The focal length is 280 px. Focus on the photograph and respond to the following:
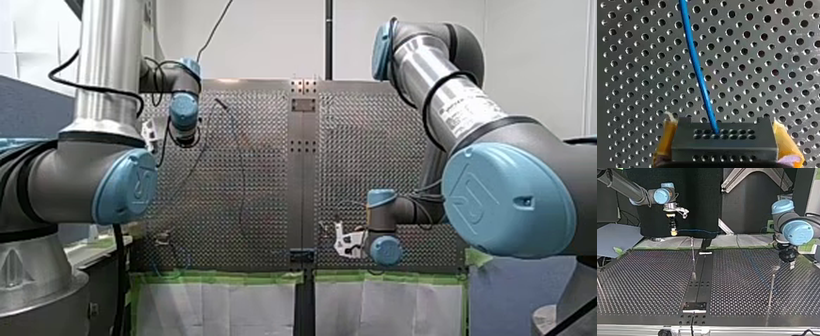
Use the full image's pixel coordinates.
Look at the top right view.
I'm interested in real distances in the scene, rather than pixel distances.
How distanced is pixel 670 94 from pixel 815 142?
197 mm

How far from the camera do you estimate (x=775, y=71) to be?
33.9 centimetres

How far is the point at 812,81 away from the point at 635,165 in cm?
27.7

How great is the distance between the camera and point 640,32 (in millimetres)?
344

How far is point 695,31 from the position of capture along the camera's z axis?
332mm

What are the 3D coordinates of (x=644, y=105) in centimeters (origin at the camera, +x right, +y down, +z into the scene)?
(-8.5, 2.8, 38.1)

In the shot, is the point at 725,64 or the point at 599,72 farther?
the point at 599,72

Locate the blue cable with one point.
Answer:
(694, 58)

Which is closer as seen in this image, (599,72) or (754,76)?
(754,76)

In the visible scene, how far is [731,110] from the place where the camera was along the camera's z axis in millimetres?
363

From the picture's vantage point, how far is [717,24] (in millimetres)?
325

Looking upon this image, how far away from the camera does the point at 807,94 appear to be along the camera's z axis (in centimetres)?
34.0

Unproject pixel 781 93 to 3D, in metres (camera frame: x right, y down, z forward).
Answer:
(0.090, 0.011, 0.343)

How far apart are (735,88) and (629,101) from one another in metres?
0.144

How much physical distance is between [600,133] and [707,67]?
0.622 feet

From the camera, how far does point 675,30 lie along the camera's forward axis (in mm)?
336

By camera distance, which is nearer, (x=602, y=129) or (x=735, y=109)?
(x=735, y=109)

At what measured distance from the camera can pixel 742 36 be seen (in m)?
0.325
